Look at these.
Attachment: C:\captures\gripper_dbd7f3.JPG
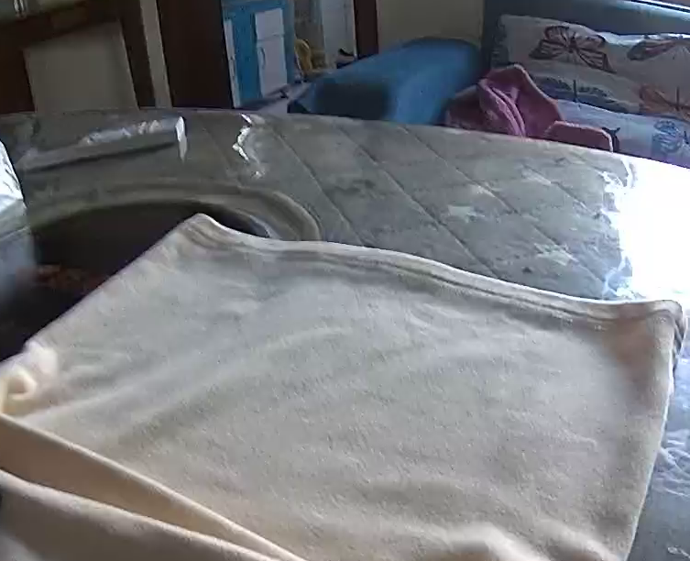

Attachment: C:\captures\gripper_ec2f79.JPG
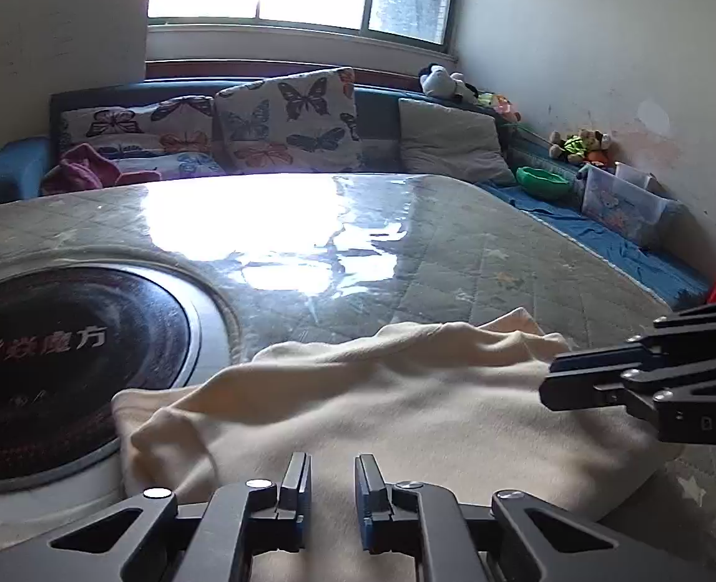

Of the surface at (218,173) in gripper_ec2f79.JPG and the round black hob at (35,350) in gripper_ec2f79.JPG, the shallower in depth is the round black hob at (35,350) in gripper_ec2f79.JPG.
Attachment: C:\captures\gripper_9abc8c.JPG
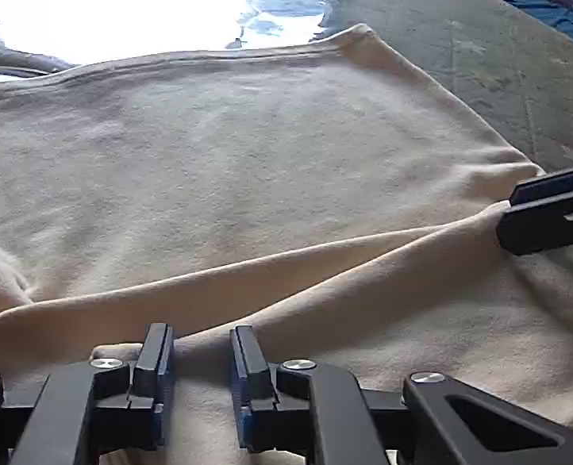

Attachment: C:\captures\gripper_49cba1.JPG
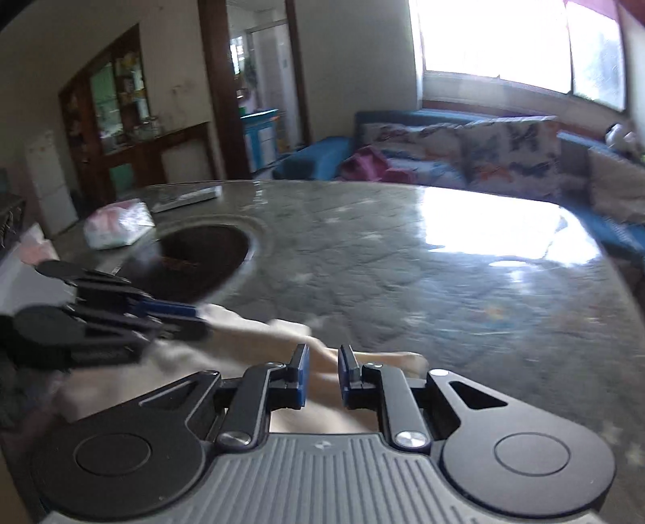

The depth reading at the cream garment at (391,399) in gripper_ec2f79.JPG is 9.1 inches.
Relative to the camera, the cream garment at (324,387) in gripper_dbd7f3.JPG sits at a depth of 10.5 inches.
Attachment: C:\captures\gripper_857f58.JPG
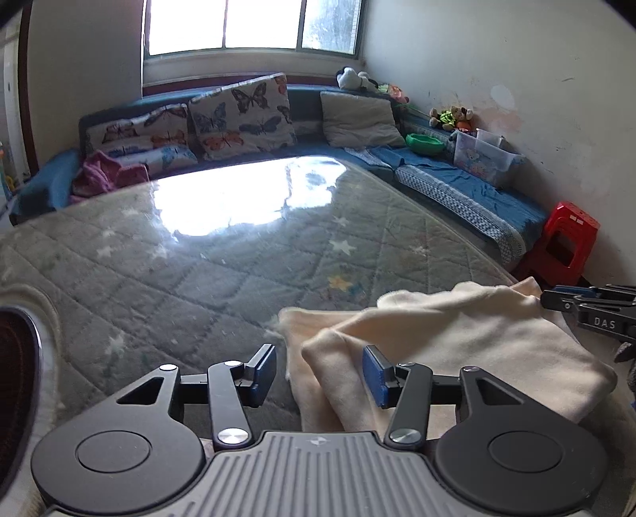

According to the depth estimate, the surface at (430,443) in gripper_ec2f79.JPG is 8.1 inches from the camera.
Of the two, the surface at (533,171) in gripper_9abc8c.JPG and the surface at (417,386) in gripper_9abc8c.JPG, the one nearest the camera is the surface at (417,386) in gripper_9abc8c.JPG.
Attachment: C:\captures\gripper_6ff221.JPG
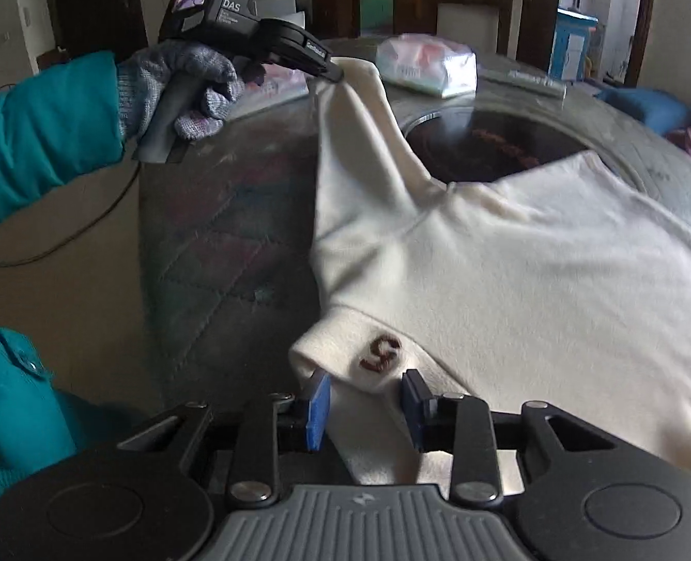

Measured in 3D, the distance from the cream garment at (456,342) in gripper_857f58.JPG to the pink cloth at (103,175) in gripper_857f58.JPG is 56.1 inches.
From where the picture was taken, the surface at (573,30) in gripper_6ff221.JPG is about 86.9 inches away.
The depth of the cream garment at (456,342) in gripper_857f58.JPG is 7.9 inches.
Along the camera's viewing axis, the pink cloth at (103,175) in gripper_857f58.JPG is 39.2 inches out.
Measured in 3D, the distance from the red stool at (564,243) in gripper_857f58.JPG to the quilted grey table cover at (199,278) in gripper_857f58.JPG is 72.6 inches.
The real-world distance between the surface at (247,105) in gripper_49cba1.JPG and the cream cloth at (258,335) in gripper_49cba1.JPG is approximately 154.9 inches.
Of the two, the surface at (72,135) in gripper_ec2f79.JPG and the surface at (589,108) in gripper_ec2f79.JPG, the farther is the surface at (589,108) in gripper_ec2f79.JPG.
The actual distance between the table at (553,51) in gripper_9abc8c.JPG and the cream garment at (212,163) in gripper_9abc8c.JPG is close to 15.3 inches.
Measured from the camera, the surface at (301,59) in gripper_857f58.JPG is 84.9 inches away.
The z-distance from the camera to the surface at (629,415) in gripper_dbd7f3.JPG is 9.5 inches.
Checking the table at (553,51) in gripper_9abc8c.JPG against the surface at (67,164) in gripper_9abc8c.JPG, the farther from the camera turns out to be the table at (553,51) in gripper_9abc8c.JPG.
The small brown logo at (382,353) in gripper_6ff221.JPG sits 6.6 inches from the camera.
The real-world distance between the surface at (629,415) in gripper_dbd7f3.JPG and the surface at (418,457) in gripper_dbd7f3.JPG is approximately 3.4 inches.
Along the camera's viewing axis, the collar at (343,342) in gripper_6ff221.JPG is 6.6 inches out.
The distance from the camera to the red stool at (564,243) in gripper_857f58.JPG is 50.2 inches.
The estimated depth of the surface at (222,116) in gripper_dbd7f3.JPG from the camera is 27.2 inches.
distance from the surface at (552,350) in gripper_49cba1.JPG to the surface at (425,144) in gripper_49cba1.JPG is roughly 64.3 inches
